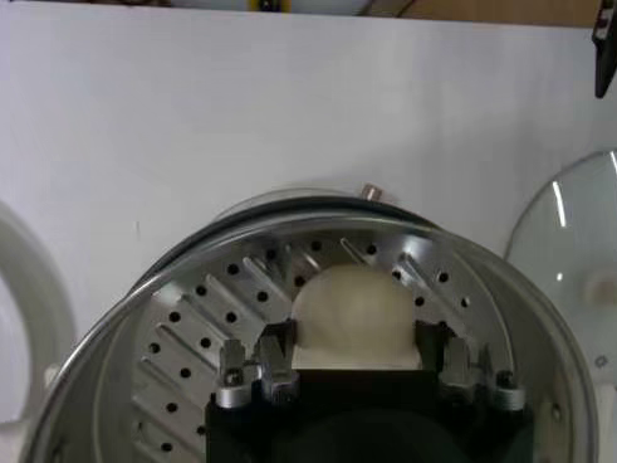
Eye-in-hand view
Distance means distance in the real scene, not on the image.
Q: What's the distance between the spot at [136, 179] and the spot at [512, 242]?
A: 37.1 centimetres
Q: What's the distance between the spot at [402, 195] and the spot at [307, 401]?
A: 28.1 centimetres
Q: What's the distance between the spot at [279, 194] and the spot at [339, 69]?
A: 12.4 centimetres
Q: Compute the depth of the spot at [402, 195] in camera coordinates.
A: 39.5 centimetres
